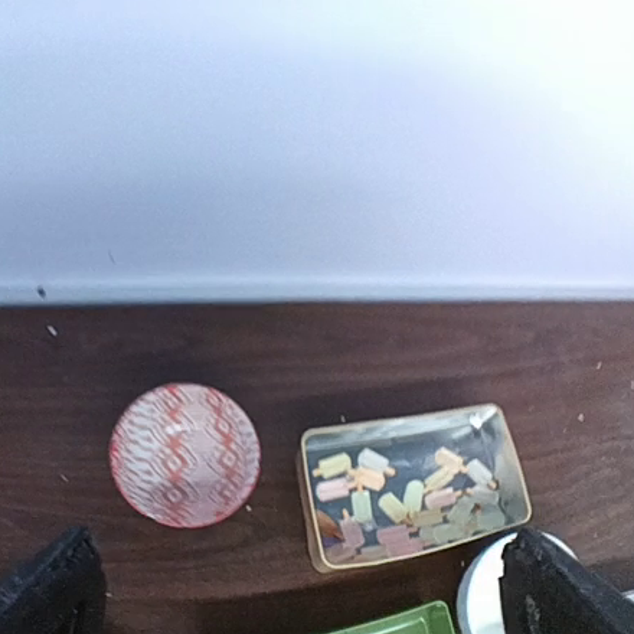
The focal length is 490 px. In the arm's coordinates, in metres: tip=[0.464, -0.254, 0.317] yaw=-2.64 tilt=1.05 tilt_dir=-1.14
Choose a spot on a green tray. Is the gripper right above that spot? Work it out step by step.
Green tray: pixel (427, 623)
Where the gripper would land: (253, 596)
Gap right in the picture ~ 0.145 m
Gap up in the picture ~ -0.026 m
Picture right, in the arm's axes = (cos(yaw), sin(yaw)) = (cos(-2.64), sin(-2.64)) = (-0.877, -0.481)
Picture up, in the arm's axes = (-sin(yaw), cos(yaw)) = (0.481, -0.877)
Move = gap right * picture right + gap up * picture up = 0.145 * (-0.877, -0.481) + (-0.026) * (0.481, -0.877) = (-0.140, -0.047) m
Target = tip + move = (0.464, -0.254) + (-0.140, -0.047) = (0.324, -0.301) m
Length of the move = sqrt((-0.140)**2 + (-0.047)**2) = 0.148 m
Lined up (within 0.02 m)? 0.148 >= 0.02, so no
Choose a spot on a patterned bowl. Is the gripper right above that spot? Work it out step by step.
Patterned bowl: pixel (185, 445)
Where the gripper would land: (253, 596)
Gap right in the picture ~ -0.066 m
Gap up in the picture ~ 0.126 m
Picture right, in the arm's axes = (cos(yaw), sin(yaw)) = (cos(-2.64), sin(-2.64)) = (-0.877, -0.481)
Picture up, in the arm's axes = (-sin(yaw), cos(yaw)) = (0.481, -0.877)
Move = gap right * picture right + gap up * picture up = -0.066 * (-0.877, -0.481) + 0.126 * (0.481, -0.877) = (0.118, -0.079) m
Target = tip + move = (0.464, -0.254) + (0.118, -0.079) = (0.582, -0.333) m
Length of the move = sqrt(0.118**2 + (-0.079)**2) = 0.142 m
Lined up (within 0.02 m)? 0.142 >= 0.02, so no
